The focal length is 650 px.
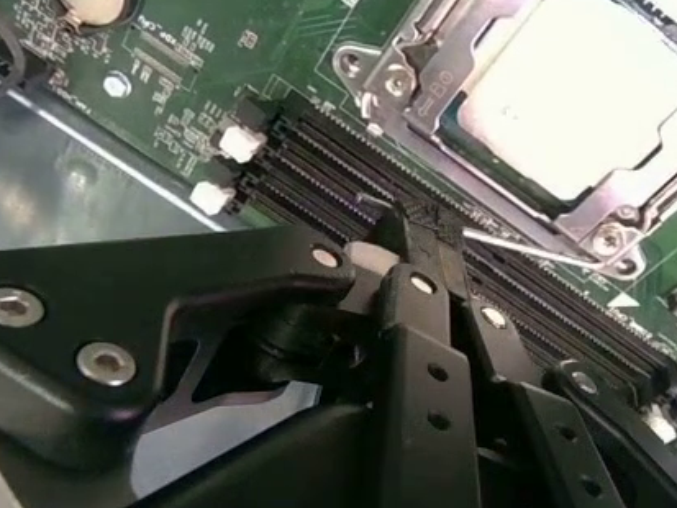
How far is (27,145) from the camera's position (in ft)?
0.604

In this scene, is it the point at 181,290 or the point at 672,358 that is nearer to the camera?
the point at 181,290

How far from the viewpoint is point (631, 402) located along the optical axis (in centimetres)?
19.3

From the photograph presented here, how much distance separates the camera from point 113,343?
0.074 metres

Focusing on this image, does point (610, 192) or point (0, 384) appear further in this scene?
point (610, 192)

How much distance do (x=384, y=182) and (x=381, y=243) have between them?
0.124ft

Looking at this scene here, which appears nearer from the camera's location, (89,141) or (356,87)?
(356,87)

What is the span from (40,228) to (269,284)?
9.7 cm

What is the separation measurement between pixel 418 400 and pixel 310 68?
114mm

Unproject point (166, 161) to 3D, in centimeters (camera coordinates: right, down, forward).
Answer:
(-5.2, -2.8, 20.1)

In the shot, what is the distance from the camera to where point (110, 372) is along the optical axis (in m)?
0.070

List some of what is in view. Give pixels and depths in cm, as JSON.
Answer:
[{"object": "thin locking lever", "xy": [549, 249], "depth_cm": 18.1}, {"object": "cpu cover", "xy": [482, 7], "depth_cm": 14.6}]

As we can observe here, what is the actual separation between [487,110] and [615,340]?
8.4cm

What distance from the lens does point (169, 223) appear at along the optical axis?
0.192 m

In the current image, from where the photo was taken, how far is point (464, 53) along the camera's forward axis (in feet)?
0.500

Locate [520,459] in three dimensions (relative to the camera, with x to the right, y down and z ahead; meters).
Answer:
(0.026, 0.029, 0.089)

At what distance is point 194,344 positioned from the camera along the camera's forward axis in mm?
93

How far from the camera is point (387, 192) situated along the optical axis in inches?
7.25
